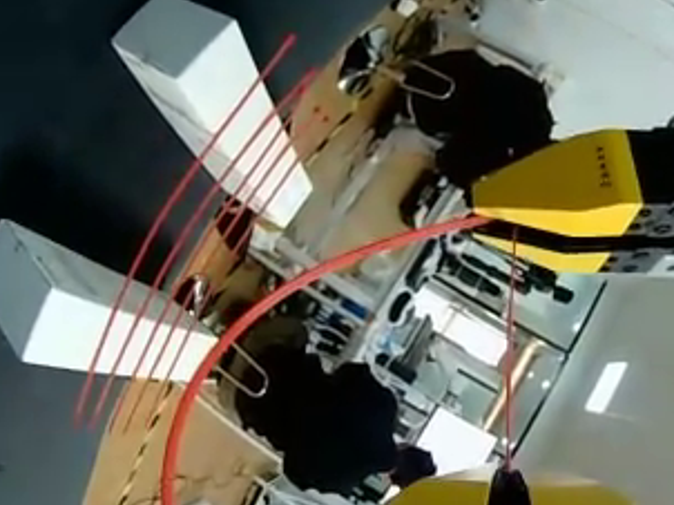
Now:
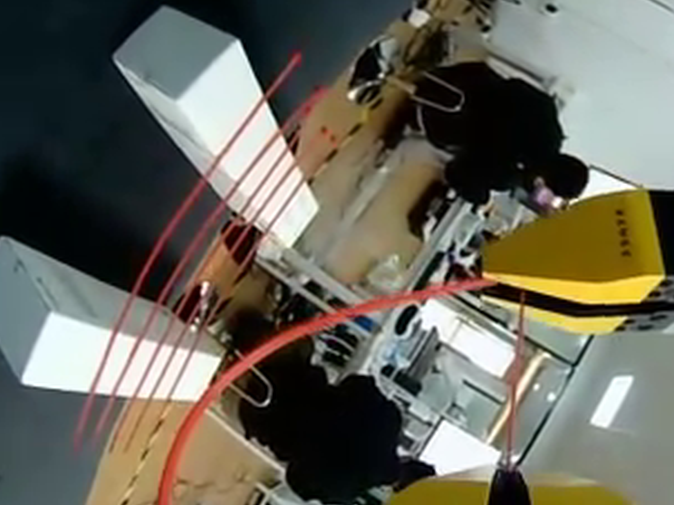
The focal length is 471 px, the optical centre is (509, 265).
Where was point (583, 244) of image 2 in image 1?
[565, 177]
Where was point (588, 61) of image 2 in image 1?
[577, 48]
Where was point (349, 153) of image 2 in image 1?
[340, 142]
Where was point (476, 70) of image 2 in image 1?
[465, 57]
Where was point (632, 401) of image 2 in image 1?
[627, 386]
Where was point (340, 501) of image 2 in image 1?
[337, 490]
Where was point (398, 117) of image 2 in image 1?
[388, 106]
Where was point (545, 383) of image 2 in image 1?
[539, 370]
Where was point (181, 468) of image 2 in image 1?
[179, 462]
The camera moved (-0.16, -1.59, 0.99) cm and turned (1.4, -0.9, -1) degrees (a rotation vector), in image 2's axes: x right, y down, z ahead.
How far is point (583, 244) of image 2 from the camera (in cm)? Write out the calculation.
In image 1: (565, 177)
Lens distortion: small
Corrected for the turn = (565, 177) rotated by (-1.4, 0.9, 1) degrees = (574, 190)
Disparity in y = 190 - 244 = -54 px
Pixels from centre = 190 - 265 = -75 px
Depth = (focal length * move down - pixels from centre * move ahead) / disparity = (471 * (-1.59) - (-75) * 0.99) / (-54) = (-748.89 - (-74.25)) / (-54) = -674.64 / (-54) = 12.5 cm
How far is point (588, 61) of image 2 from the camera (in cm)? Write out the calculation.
In image 1: (577, 48)
Lens distortion: too large to triangulate
Depth ~ 290.6 cm
